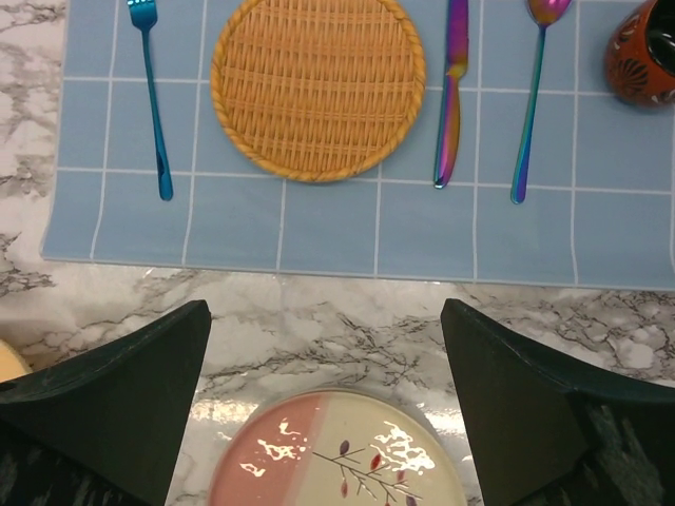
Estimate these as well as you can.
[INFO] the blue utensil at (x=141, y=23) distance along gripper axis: 32 cm
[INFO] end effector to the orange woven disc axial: 26 cm
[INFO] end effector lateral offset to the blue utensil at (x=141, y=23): 17 cm to the left
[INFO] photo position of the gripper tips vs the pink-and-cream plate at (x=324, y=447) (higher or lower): higher
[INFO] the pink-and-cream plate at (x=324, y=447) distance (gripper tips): 23 cm
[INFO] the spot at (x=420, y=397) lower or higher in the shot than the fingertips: lower
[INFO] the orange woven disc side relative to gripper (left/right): left
